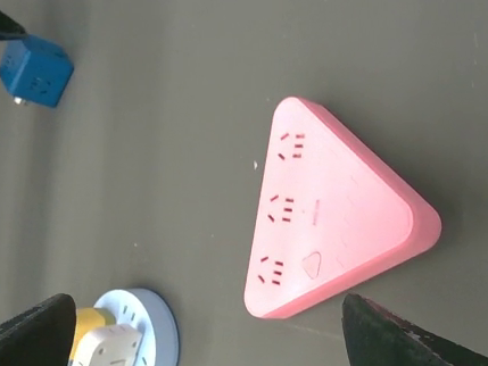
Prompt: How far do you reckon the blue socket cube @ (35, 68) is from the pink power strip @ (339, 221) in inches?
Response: 16.6

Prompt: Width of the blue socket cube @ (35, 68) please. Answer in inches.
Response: 3.0

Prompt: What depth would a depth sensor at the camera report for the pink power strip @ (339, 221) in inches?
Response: 10.1

